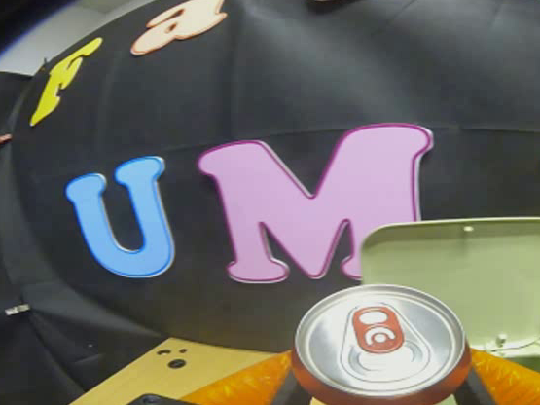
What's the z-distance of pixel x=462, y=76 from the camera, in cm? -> Roughly 33.8 cm.
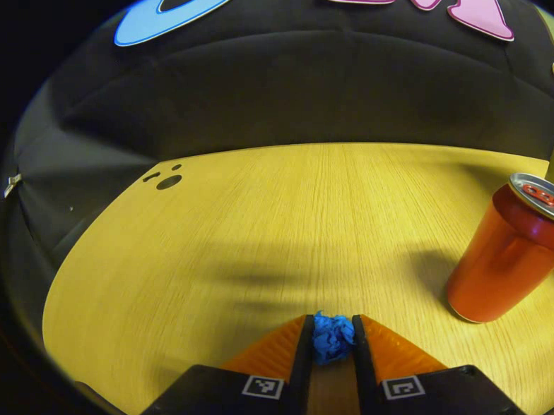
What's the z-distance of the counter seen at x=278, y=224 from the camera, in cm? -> Roughly 23.3 cm.
